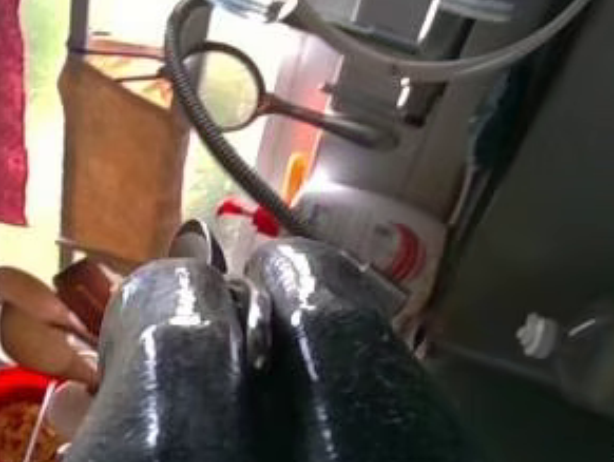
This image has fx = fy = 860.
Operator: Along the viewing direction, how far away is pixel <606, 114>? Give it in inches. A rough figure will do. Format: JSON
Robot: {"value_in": 23}
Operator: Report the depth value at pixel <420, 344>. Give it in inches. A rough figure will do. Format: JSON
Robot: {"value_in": 28}
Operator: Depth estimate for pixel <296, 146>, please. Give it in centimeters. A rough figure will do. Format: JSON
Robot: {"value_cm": 77}
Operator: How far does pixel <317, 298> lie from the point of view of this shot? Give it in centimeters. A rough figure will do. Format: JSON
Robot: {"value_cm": 7}
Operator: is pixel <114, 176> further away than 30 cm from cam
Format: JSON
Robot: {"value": true}
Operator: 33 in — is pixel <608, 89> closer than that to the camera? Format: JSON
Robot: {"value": true}
